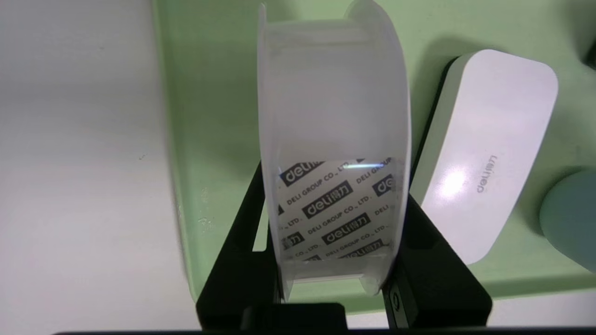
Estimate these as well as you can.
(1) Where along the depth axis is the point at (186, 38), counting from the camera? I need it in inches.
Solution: 6.3in
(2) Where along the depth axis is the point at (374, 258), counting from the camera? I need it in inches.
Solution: 3.3in
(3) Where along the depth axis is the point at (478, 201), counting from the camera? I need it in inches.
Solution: 6.9in
